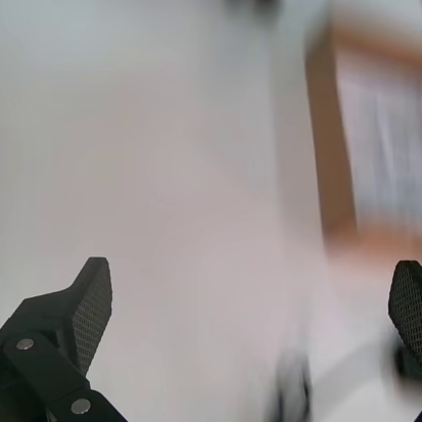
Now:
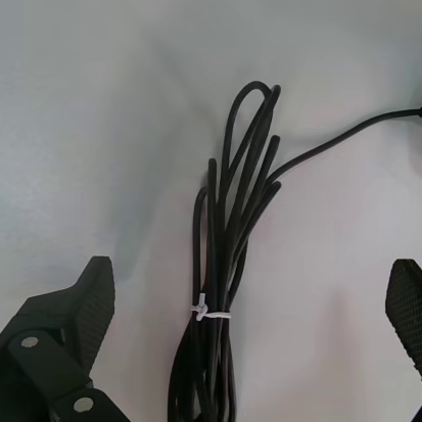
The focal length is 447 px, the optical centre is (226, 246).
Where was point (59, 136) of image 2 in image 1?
[186, 384]
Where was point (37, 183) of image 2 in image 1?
[175, 414]
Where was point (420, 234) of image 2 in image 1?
[397, 421]
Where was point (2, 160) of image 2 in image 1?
[156, 402]
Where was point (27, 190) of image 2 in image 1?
[170, 419]
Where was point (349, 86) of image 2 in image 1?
[342, 333]
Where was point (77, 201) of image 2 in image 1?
out of view
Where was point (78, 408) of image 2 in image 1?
on the gripper
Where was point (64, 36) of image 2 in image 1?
[185, 325]
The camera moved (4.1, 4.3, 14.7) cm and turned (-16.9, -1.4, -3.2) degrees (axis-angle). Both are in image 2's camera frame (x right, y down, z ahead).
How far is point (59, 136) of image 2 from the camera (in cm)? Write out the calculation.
Same point in image 1: (186, 384)
Lens distortion: small
With the camera's turn undone = (186, 384) rotated by (16.9, 1.4, 3.2) degrees = (195, 246)
Disparity in x = 195 − 59 = 136 px
Pixels from centre = 195 − 226 = -31 px
Depth = (focal length × move right − pixels from centre × move ahead) ÷ disparity = (447 × 4.1 − (-31) × 14.7) ÷ 136 = (1832.7 − (-455.7)) ÷ 136 = 2288.4 ÷ 136 = 16.8 cm
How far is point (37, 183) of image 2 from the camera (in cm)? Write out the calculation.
Same point in image 1: (175, 414)
Lens distortion: small
With the camera's turn undone = (175, 414) rotated by (16.9, 1.4, 3.2) degrees = (184, 272)
Disparity in x = 184 − 37 = 147 px
Pixels from centre = 184 − 226 = -42 px
Depth = (focal length × move right − pixels from centre × move ahead) ÷ disparity = (447 × 4.1 − (-42) × 14.7) ÷ 147 = (1832.7 − (-617.4)) ÷ 147 = 2450.1 ÷ 147 = 16.7 cm
